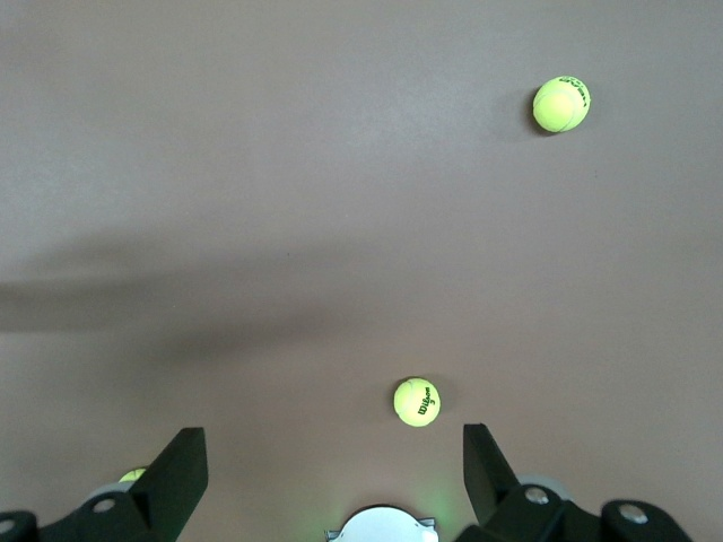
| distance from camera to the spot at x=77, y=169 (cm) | 60.2 |
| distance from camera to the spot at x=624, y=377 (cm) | 67.4 |
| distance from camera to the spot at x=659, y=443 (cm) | 70.1 |
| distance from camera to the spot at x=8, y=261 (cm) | 63.1 |
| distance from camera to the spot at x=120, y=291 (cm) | 64.3 |
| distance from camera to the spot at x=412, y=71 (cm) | 57.4 |
